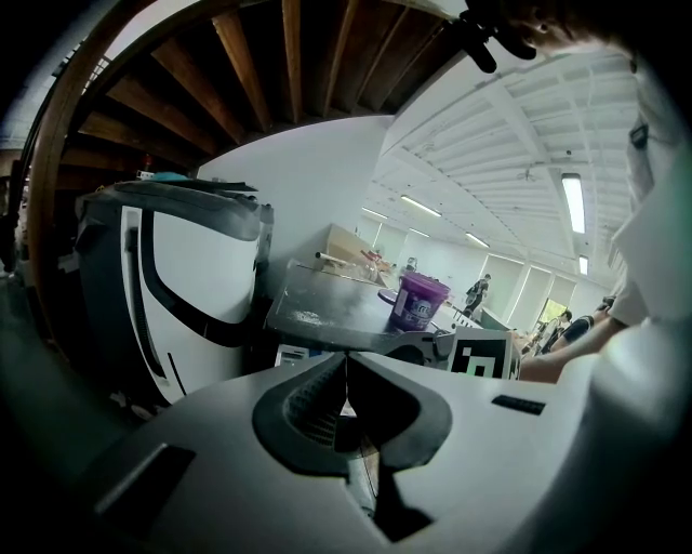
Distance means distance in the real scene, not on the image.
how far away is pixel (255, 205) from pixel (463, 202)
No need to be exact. 3.9 m
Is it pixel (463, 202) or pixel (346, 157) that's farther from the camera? Pixel (463, 202)
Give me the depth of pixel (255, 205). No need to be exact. 0.5 m
